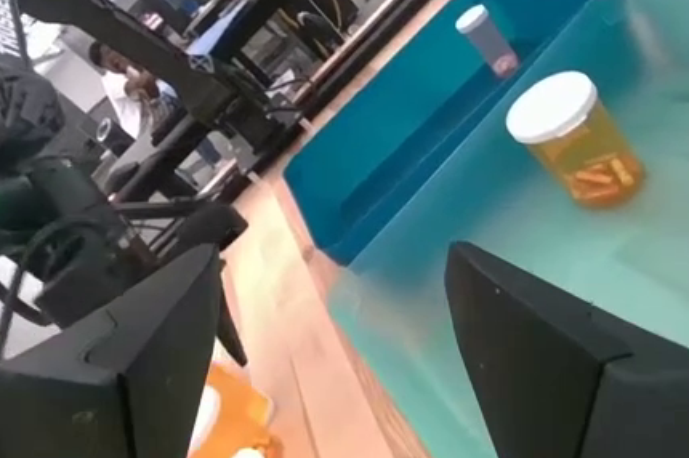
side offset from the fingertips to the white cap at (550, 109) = 12.7 centimeters to the right.
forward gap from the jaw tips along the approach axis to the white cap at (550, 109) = 16.6 centimeters.
